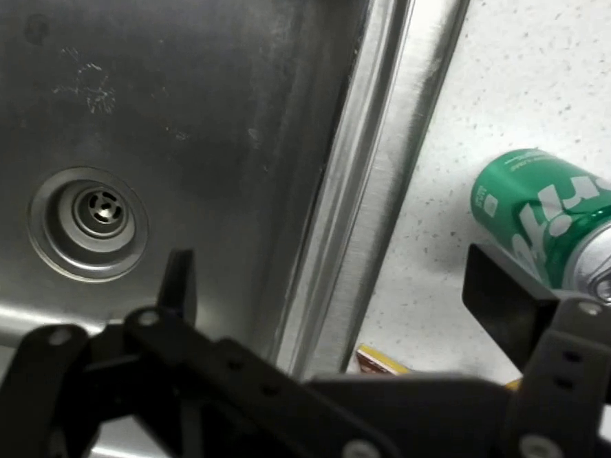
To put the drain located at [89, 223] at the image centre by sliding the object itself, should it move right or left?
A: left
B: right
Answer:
B
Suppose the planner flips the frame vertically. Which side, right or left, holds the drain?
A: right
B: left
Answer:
B
